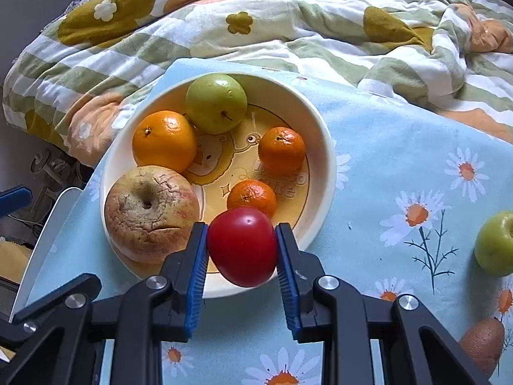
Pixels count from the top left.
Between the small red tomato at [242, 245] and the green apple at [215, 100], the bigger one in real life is the green apple.
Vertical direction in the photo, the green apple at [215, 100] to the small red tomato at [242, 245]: down.
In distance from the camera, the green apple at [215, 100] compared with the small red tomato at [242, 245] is farther.
